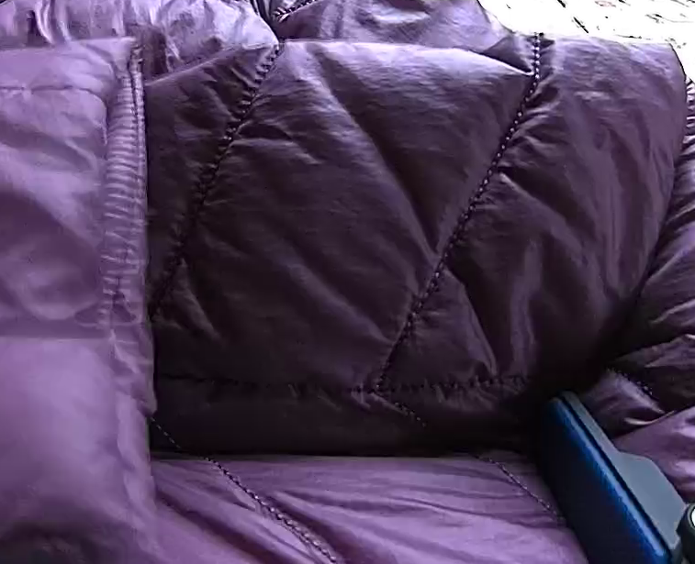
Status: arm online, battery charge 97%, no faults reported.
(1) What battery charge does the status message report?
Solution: The battery charge is 97%.
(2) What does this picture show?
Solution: A close-up of shiny purple quilted, padded fabric with stitched seams, with part of a blue and grey gripper at the lower right.
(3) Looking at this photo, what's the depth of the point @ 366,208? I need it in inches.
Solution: 3.5 inches.
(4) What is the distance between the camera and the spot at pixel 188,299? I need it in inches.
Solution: 3.5 inches.
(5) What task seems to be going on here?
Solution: Handling or folding a padded garment
